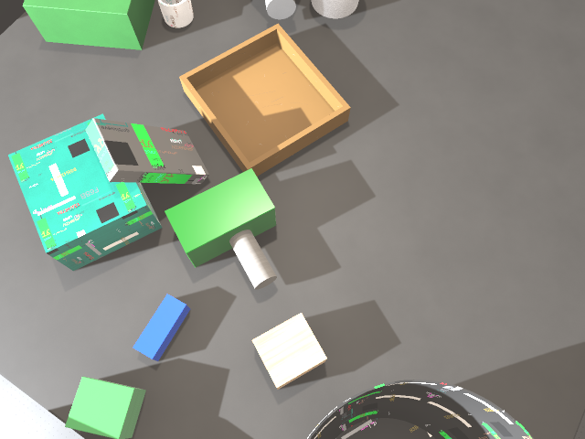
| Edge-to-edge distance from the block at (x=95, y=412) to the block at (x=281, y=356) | 3.6 inches |
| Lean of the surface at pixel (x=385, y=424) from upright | 90 degrees |
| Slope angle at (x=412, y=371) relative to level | 0 degrees |
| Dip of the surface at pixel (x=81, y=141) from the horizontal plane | 0 degrees |
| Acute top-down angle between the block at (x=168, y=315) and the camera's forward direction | 28 degrees |
